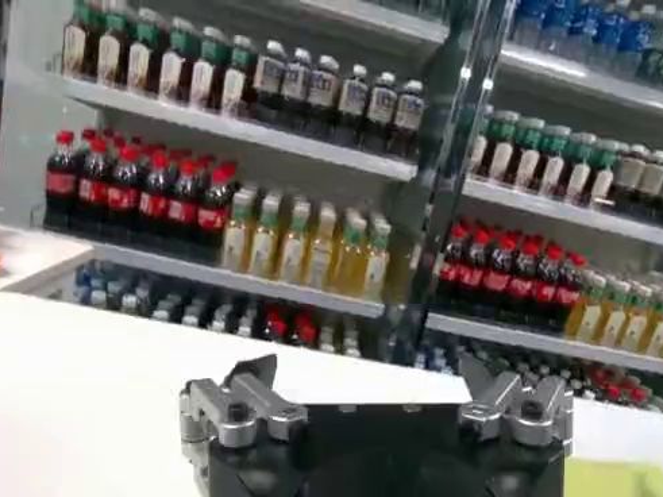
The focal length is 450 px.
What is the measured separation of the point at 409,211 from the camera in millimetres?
1120

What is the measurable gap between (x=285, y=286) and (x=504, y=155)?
0.663 metres

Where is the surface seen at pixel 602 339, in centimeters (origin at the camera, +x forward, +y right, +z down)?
(123.6, 77.4, 25.9)

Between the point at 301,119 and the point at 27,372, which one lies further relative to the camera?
the point at 301,119

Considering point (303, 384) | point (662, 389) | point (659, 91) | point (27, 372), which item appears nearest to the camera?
point (27, 372)

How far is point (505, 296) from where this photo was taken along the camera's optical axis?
47.42 inches

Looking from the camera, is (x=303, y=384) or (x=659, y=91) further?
(x=659, y=91)

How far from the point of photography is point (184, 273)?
109.0cm

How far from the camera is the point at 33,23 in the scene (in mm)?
1316

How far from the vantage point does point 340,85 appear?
1121 mm

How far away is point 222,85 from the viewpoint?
1.100 meters

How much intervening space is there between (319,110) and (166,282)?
662mm

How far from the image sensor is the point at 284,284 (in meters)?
1.121

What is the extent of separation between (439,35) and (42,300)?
1016 mm

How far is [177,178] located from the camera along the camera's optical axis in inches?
43.50

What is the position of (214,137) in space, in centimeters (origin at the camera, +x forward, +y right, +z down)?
(135.4, -35.2, -33.5)

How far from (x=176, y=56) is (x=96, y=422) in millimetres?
926
